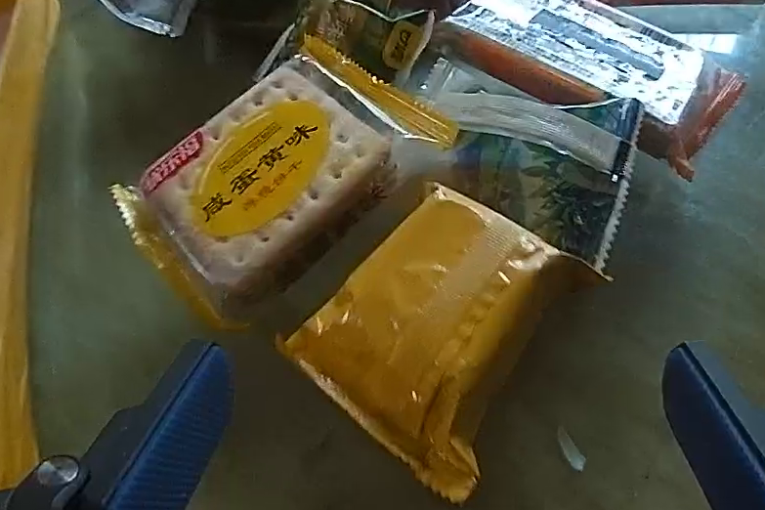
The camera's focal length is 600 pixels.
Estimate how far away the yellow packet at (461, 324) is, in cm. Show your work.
Real size ≈ 7.0 cm
Endpoints: (365, 429), (541, 239)
Size in pixels = sqrt((541 - 365)^2 + (429 - 239)^2) = 259 px
Depth = focal length * real size / size in pixels = 600 * 7.0 / 259 = 16.2 cm
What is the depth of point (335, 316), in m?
0.161
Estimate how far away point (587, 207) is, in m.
0.187
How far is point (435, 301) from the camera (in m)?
0.156
